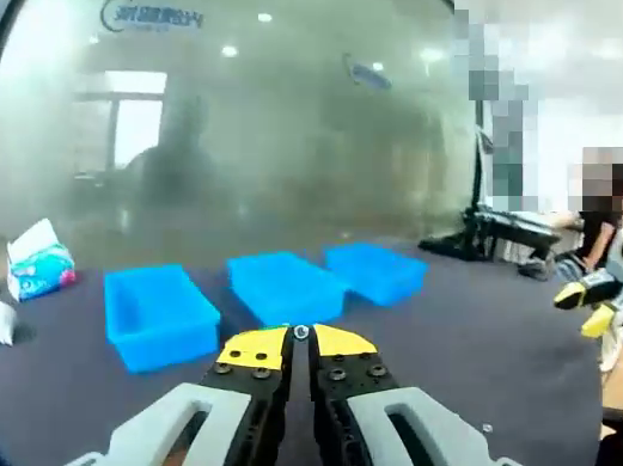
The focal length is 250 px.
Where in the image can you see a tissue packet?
(38, 267)

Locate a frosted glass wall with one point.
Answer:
[273, 122]

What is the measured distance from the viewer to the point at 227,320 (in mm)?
311

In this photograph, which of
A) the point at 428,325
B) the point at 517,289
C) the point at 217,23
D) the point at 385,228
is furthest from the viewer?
the point at 385,228

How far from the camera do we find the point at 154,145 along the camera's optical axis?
1.278ft

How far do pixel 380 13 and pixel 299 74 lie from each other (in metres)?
0.48

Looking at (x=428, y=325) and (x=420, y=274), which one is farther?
(x=420, y=274)

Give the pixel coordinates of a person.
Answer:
[621,225]

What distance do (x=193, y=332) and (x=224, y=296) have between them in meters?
0.16

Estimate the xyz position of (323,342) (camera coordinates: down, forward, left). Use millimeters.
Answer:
(41, 89, -5)

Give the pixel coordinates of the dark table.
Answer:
[463,348]

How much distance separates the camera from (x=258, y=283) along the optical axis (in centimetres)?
33.8

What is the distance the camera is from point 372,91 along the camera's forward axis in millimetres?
676

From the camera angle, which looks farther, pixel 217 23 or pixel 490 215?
pixel 490 215

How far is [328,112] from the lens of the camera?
602mm

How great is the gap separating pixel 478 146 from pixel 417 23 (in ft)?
2.06

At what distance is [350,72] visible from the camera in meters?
0.61

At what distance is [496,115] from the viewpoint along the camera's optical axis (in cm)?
61.3

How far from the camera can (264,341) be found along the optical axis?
8.6 centimetres

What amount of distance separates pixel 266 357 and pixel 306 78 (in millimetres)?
626

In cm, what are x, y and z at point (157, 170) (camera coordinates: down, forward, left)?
(-11.5, 40.5, 29.0)
